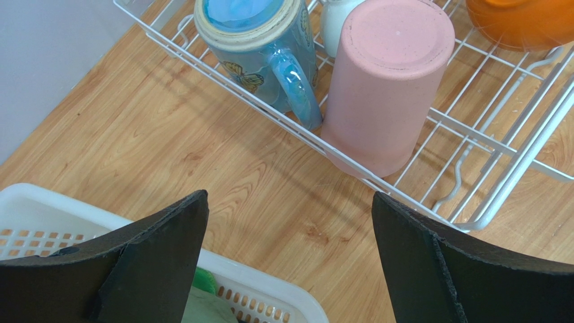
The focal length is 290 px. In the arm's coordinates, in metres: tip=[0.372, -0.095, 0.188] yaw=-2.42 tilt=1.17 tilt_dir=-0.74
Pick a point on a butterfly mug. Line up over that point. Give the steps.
Butterfly mug: at (259, 47)
Where the gripper would land: (330, 226)
Error right in the picture ≈ -0.027 m
Error up in the picture ≈ 0.112 m
Picture right, in the arm's axes = (cos(yaw), sin(yaw)) = (cos(-2.42), sin(-2.42)) = (-0.751, -0.661)
Picture up, in the arm's axes = (-sin(yaw), cos(yaw)) = (0.661, -0.751)
Move = error right × picture right + error up × picture up = -0.027 × (-0.751, -0.661) + 0.112 × (0.661, -0.751) = (0.094, -0.066) m
Target = tip + move = (0.372, -0.095) + (0.094, -0.066) = (0.466, -0.161) m
Distance to move = √(0.094² + (-0.066)²) = 0.115 m
Lined up before moving (within 0.02 m)? 0.115 ≥ 0.02, so no
